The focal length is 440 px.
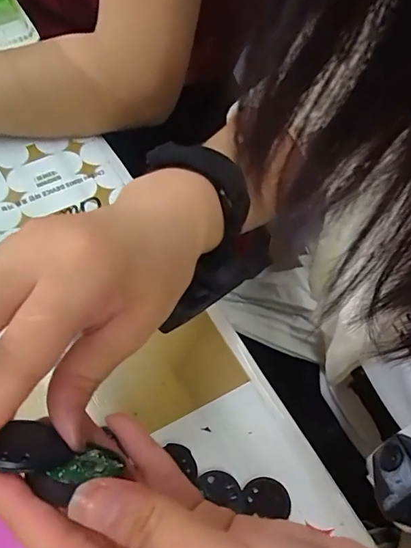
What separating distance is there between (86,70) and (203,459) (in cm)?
30.9

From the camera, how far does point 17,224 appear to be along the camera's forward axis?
1.119 ft

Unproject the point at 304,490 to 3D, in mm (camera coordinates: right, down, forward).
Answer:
(60, 132, 246)

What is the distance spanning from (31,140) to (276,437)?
31.0 centimetres

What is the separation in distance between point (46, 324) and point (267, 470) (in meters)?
0.19

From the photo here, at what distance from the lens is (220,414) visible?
0.887 ft

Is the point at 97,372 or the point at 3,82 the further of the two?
the point at 3,82

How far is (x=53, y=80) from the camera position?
371mm

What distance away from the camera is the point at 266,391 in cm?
28.1

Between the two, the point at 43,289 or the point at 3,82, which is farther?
the point at 3,82

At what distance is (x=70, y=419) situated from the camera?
135 mm

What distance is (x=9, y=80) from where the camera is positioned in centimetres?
36.6

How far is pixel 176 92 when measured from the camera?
41.0cm

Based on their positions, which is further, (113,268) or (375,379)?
(375,379)

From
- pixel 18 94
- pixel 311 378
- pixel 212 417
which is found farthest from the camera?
pixel 18 94

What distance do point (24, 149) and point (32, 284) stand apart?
29.0cm

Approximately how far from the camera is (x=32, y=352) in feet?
0.39

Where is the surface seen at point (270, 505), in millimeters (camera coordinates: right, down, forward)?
(39, 138, 239)

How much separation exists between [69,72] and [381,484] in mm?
359

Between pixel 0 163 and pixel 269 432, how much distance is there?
0.984 feet

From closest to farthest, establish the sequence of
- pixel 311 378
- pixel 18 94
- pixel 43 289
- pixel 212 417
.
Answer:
pixel 43 289
pixel 212 417
pixel 311 378
pixel 18 94

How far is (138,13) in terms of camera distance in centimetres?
36.8

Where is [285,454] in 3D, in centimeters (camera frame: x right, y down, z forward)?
(5.0, 11.4, 25.9)
